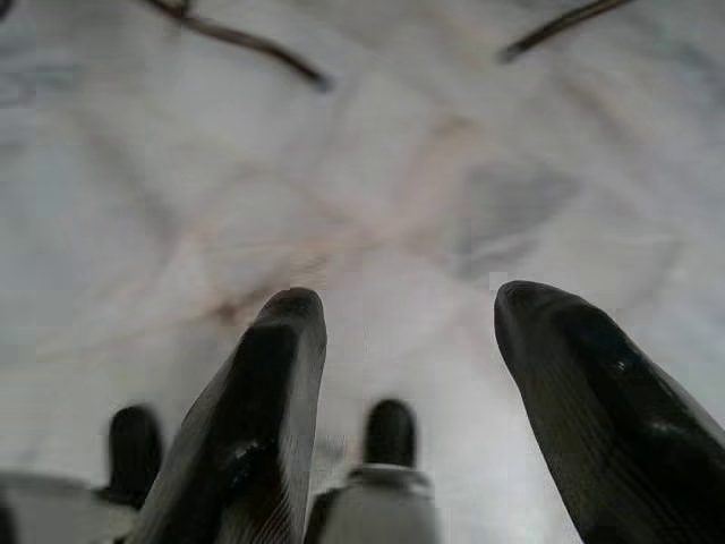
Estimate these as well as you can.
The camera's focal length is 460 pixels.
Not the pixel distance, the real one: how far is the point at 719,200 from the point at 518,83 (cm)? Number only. 41
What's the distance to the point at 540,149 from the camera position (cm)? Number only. 80
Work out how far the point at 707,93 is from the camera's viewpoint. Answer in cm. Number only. 83
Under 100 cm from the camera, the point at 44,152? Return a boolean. true
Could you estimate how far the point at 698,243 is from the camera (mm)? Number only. 786
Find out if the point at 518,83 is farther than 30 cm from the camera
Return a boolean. true
